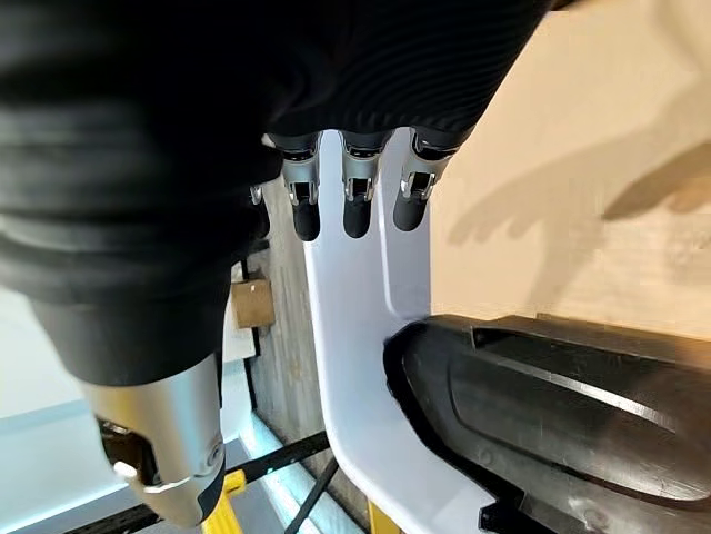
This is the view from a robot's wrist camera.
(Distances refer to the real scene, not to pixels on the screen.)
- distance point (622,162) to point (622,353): 9 cm
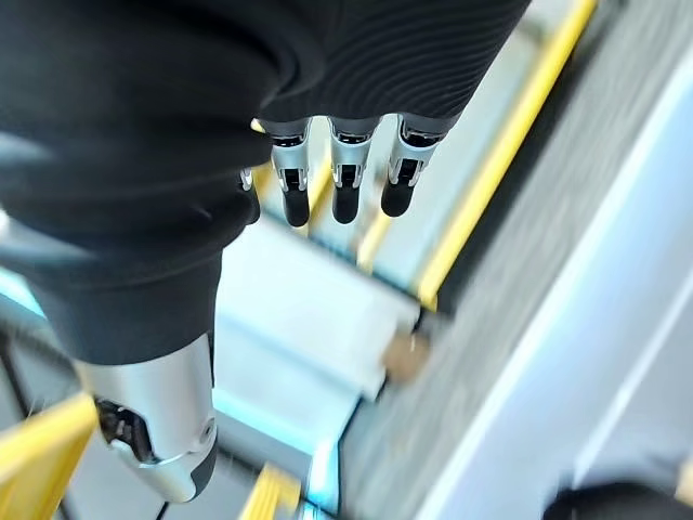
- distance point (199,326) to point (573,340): 30 cm
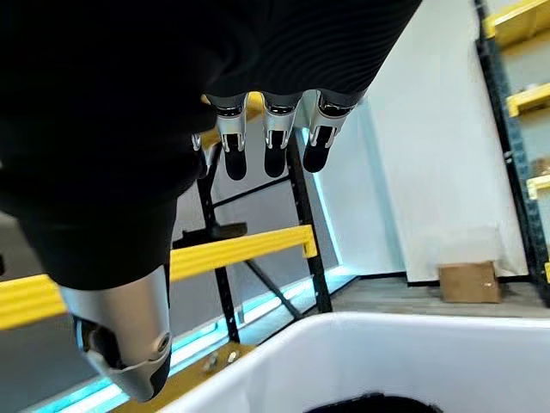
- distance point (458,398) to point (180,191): 28 cm
